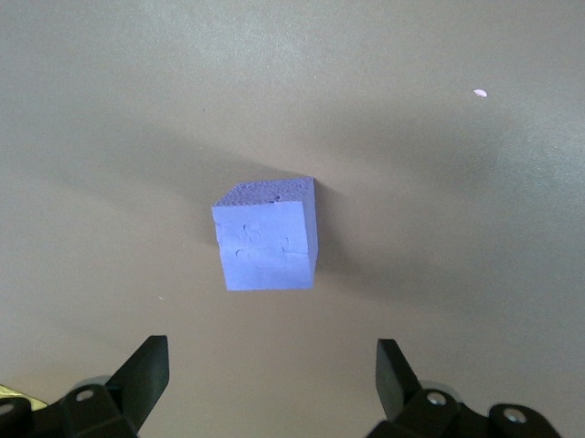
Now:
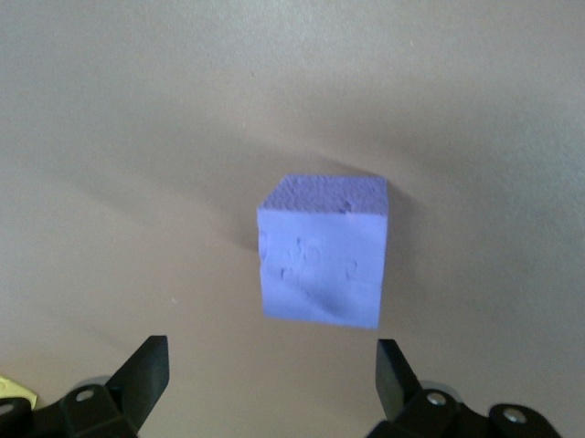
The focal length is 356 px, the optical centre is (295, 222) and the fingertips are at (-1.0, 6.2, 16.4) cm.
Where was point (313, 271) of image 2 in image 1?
[258, 249]
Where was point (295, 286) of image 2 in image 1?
[247, 263]
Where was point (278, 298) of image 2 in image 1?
[236, 274]
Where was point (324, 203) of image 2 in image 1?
[261, 198]
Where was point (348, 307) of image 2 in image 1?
[288, 274]
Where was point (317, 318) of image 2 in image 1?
[266, 285]
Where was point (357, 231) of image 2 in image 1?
[284, 214]
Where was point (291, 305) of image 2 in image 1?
[246, 278]
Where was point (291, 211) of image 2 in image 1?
[235, 205]
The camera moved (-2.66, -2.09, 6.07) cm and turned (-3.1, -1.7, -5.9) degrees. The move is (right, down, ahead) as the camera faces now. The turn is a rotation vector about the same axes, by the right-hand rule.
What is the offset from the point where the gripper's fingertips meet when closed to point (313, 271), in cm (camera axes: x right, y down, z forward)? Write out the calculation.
In image 1: (258, 249)
Lens distortion: small
Without the rotation = (258, 249) rotated by (3.1, 1.7, 5.9) degrees = (267, 226)
Parallax in x = 267 - 313 = -46 px
Pixels from centre = 267 - 295 = -28 px
Depth = (focal length * move right - pixels from centre * move ahead) / parallax = (356 * (-2.66) - (-28) * 6.07) / (-46) = (-946.96 - (-169.96)) / (-46) = -777 / (-46) = 16.9 cm
Right of the camera = (x - centre x) * depth / focal length = (313 - 295) * 16.9 / 356 = 0.9 cm
Down from the camera = (y - centre y) * depth / focal length = (271 - 222) * 16.9 / 356 = 2.3 cm
Offset = (right, down, depth) - fingertips = (0.9, 2.3, 16.9) - (-1.0, 6.2, 16.4) = (1.9, -3.9, 0.5) cm
Would closing now pinch that exact spot? no
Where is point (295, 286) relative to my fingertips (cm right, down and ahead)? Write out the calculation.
In image 1: (247, 263)
Lens distortion: small
Without the rotation = (247, 263) rotated by (3.1, 1.7, 5.9) degrees = (255, 239)
Parallax in y = 239 - 286 = -47 px
Pixels from centre = 239 - 222 = 17 px
Depth = (focal length * move down - pixels from centre * move ahead) / parallax = (356 * (-2.09) - 17 * 6.07) / (-47) = (-744.04 - 103.19) / (-47) = -847.23 / (-47) = 18.0 cm
Right of the camera = (x - centre x) * depth / focal length = (295 - 295) * 18.0 / 356 = 0.0 cm
Down from the camera = (y - centre y) * depth / focal length = (286 - 222) * 18.0 / 356 = 3.2 cm
Offset = (right, down, depth) - fingertips = (0.0, 3.2, 18.0) - (-1.0, 6.2, 16.4) = (1.0, -3.0, 1.6) cm
Would closing now pinch that exact spot? no
